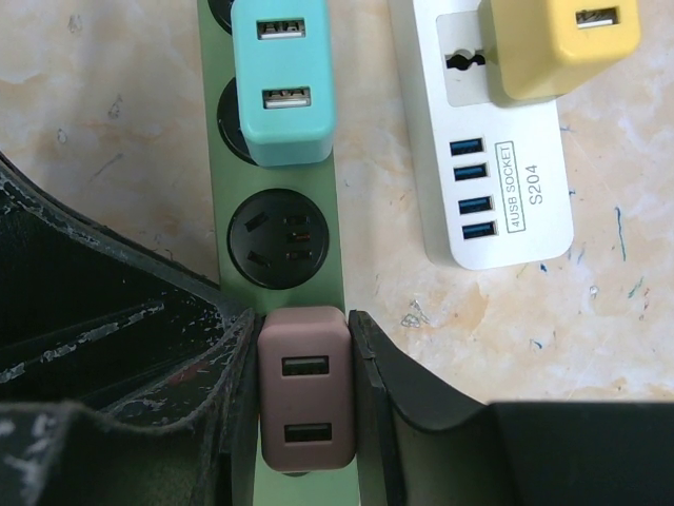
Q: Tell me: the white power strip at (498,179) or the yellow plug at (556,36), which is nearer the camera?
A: yellow plug
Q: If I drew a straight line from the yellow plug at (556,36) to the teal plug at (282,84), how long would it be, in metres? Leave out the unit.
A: 0.076
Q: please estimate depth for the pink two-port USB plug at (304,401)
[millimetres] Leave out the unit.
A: 120
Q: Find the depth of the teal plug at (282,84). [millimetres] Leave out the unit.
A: 117
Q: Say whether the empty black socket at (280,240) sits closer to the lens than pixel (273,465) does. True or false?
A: False.
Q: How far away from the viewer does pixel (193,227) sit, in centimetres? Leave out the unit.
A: 19.1
